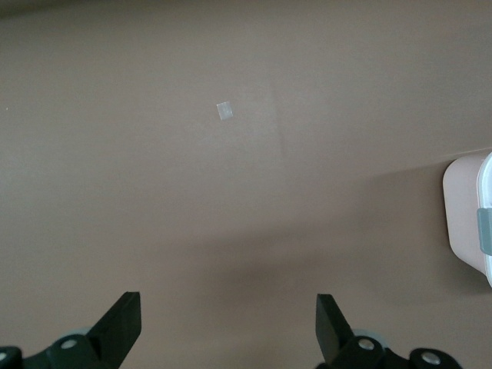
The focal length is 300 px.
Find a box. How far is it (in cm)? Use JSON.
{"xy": [463, 211], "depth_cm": 47.4}
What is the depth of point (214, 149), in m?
0.558
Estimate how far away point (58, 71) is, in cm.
55.9
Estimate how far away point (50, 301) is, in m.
0.608
